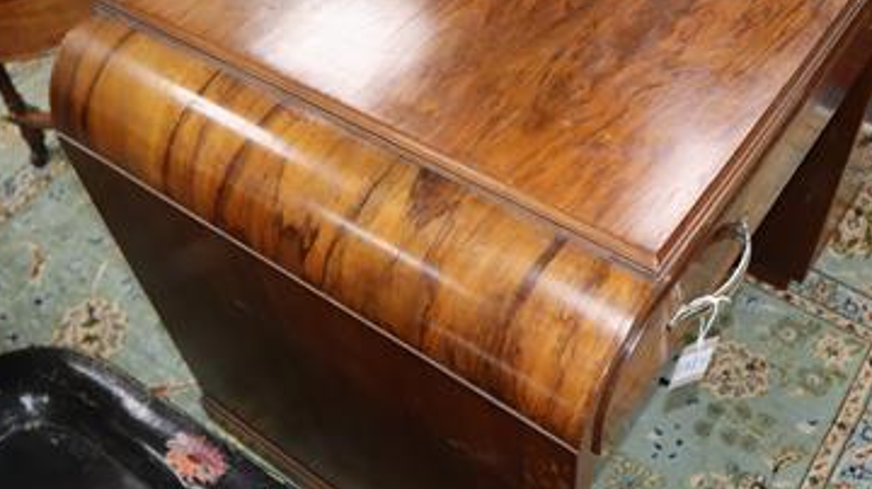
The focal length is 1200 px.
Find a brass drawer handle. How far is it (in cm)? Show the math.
Pixel: (723, 291)
Opposite edges: (674, 328), (747, 221)
Size in pixels = sqrt((747 - 674)^2 + (328 - 221)^2) = 130 px
True size ≈ 8.5 cm
Distance from the camera = focal length * true size / size in pixels = 1200 * 8.5 / 130 = 78.5 cm
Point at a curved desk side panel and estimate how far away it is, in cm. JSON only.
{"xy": [362, 315], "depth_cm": 80.3}
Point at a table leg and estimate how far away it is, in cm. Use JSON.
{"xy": [23, 114], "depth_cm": 154.8}
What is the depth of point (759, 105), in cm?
77.5
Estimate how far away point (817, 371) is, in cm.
131.5
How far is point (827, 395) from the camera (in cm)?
129.7
